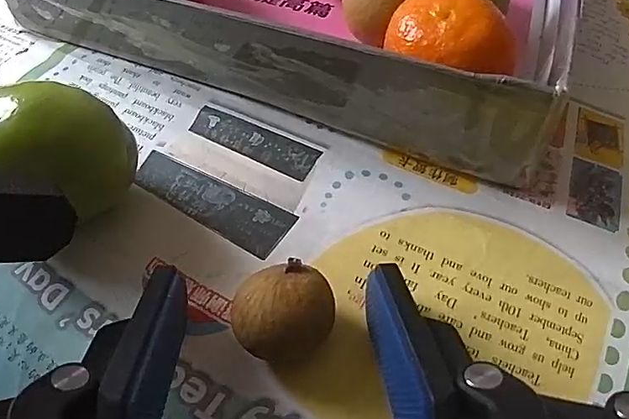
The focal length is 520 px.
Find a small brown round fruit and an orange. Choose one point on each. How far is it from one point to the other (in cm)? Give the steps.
Small brown round fruit: pixel (282, 313), depth ≈ 10.5 cm
Orange: pixel (450, 25), depth ≈ 12.9 cm
Difference in the image plane ≈ 8.1 cm
Depth difference = 12.9 - 10.5 = 2.4 cm
Distance = √(difference in the image plane² + depth difference²) = √(8.1² + 2.4²) = 8.4 cm
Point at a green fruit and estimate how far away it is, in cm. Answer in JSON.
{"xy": [34, 131], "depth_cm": 11.8}
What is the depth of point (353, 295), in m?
0.128
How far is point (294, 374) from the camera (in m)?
0.115
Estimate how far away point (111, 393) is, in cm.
7.1
